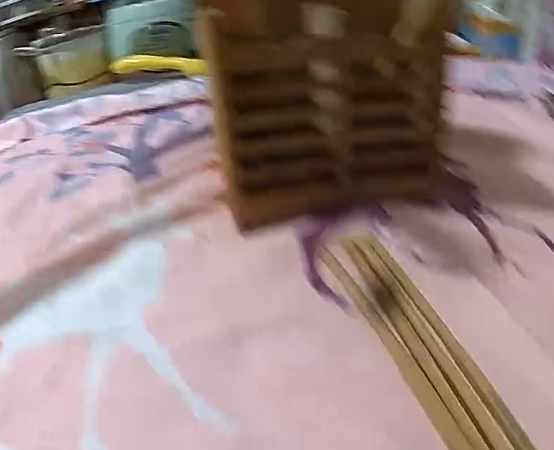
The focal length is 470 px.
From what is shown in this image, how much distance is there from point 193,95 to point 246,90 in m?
0.37

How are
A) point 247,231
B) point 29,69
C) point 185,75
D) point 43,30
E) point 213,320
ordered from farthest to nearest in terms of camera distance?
point 43,30, point 29,69, point 185,75, point 247,231, point 213,320

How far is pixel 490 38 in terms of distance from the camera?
2.484 ft

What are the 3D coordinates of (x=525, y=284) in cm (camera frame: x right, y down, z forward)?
(13.8, 2.6, 23.1)

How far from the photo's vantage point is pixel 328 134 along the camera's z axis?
0.28 metres

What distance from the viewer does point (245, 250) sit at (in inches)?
10.56

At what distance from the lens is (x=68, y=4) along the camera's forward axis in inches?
70.58

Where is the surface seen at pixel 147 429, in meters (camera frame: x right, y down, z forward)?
(-0.051, 0.078, 0.164)

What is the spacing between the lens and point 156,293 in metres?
0.24

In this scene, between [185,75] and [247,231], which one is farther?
[185,75]

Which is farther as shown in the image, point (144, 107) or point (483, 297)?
point (144, 107)

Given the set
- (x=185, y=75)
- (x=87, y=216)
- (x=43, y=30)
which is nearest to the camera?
(x=87, y=216)

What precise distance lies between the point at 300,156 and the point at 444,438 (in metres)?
0.18

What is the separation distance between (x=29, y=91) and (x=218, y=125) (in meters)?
0.82

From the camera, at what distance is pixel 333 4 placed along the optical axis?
0.964 feet

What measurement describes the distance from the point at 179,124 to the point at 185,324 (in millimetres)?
332

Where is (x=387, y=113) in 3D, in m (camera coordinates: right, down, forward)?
(0.067, -0.071, 0.280)

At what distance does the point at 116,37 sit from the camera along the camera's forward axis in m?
0.87

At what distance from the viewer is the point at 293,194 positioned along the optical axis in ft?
0.94

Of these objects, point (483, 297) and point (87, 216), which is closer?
point (483, 297)

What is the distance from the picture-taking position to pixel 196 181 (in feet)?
1.15

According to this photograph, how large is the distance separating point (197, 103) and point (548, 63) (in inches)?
25.31

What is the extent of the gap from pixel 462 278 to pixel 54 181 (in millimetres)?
351
